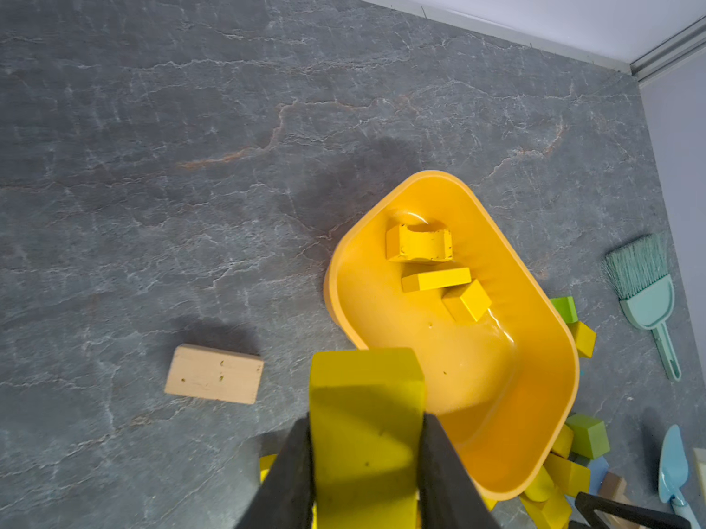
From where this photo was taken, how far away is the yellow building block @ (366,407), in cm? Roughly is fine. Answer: Maybe 8cm.
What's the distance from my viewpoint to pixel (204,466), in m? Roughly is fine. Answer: The depth is 0.24m.
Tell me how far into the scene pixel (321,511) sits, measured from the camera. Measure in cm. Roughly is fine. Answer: It's 9cm away.
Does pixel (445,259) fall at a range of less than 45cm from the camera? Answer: Yes
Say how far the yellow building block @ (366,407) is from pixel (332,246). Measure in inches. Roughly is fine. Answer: Best guess: 9in.
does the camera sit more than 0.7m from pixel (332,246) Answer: No
